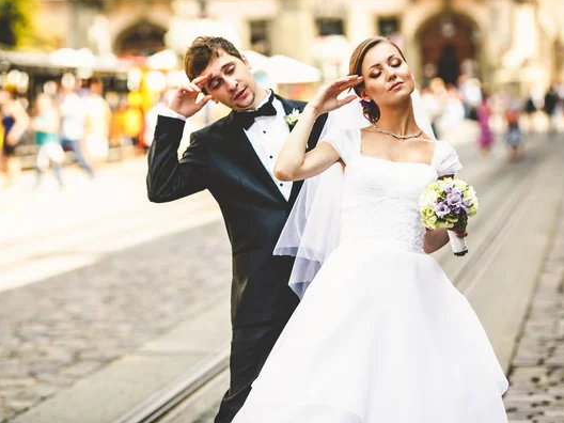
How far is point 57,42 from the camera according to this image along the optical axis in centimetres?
5085

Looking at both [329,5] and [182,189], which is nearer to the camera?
[182,189]

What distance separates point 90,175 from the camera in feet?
69.3

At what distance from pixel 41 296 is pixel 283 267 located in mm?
5332

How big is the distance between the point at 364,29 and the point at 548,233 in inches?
1581

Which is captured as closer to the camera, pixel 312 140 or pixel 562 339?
pixel 312 140

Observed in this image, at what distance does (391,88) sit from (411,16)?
4763 centimetres

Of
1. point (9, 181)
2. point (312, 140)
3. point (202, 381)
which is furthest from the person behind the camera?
point (9, 181)

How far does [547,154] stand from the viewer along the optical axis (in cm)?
2621

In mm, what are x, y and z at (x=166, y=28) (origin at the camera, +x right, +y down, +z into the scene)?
(-5460, -8631, 51328)

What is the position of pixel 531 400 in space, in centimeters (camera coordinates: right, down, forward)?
(127, 96, 555)

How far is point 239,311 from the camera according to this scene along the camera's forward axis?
13.8 ft

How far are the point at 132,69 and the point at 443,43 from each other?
24.5 metres

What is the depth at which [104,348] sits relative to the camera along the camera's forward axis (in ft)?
23.4

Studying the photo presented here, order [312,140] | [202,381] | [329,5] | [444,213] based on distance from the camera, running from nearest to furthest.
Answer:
[444,213]
[312,140]
[202,381]
[329,5]

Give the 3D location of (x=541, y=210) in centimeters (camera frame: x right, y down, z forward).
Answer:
(336, -1, 1420)

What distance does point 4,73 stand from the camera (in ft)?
80.9

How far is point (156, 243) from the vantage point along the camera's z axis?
1212cm

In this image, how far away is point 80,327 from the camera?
7814mm

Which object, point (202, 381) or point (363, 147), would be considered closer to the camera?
point (363, 147)

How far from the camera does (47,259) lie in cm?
1127

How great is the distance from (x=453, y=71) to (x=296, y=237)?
48.8m

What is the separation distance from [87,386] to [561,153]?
2183cm
